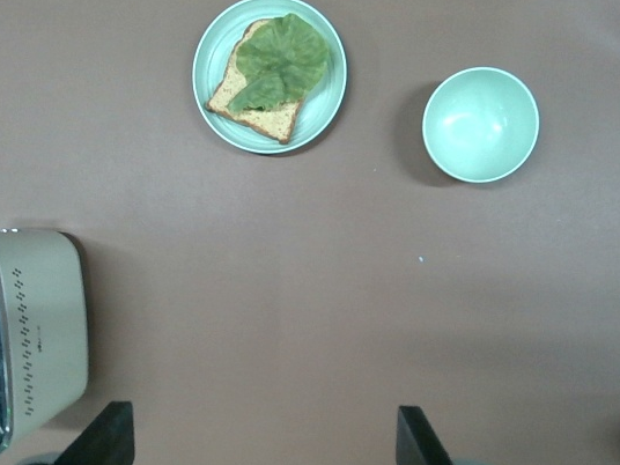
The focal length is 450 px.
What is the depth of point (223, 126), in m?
0.592
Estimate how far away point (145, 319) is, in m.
0.639
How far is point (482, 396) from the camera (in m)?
0.608
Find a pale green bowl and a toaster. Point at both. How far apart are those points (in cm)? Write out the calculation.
Pale green bowl: pixel (481, 116), depth ≈ 56.6 cm
Toaster: pixel (4, 316), depth ≈ 47.1 cm
Offset in the image plane ≈ 59.7 cm
Depth offset = 56.6 − 47.1 = 9.5 cm
Total distance = √(offset in the image plane² + depth offset²) = √(59.7² + 9.5²) = 60.5 cm
